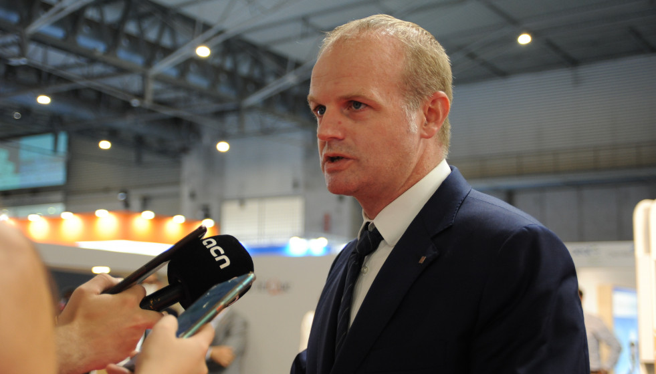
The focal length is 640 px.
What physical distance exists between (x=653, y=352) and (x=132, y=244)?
24.3 feet

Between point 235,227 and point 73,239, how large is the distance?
11.6 metres

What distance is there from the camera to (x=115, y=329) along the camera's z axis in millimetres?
1165

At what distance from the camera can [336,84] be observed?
145cm

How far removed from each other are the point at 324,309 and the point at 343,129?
467 millimetres

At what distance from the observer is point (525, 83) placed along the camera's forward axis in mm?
17141

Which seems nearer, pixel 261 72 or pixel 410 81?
pixel 410 81

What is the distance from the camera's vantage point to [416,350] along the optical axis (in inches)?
47.2

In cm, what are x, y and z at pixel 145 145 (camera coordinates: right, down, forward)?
(-622, -142, 2164)

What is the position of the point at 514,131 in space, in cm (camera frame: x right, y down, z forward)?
(508, -150, 1730)

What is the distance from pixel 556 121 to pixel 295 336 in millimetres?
11902

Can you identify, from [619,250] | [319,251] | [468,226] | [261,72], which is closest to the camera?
[468,226]

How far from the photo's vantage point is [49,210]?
23.6 meters

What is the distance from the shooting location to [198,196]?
69.3ft

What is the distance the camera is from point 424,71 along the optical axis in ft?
4.87

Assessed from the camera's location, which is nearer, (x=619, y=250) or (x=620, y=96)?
(x=619, y=250)

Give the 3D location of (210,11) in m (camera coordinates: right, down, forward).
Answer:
(-2.51, -3.74, 13.55)

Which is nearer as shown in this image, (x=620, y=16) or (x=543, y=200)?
(x=620, y=16)

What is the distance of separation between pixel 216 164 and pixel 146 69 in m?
8.27

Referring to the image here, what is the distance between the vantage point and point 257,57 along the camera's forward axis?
1588 centimetres

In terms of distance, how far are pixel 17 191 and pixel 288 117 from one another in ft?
44.3

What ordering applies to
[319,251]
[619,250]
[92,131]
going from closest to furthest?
[619,250], [319,251], [92,131]

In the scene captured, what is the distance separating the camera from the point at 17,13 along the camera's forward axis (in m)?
11.5
